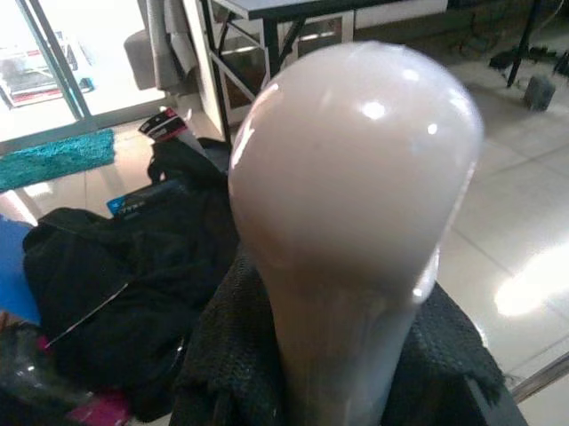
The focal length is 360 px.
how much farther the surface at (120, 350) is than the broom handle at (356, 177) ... 21 inches
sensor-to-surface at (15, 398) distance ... 22 inches
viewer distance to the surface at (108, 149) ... 61 inches
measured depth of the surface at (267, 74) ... 29 inches
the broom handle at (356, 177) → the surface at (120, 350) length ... 25 inches
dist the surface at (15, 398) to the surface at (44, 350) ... 3 inches
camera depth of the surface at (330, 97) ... 2 inches
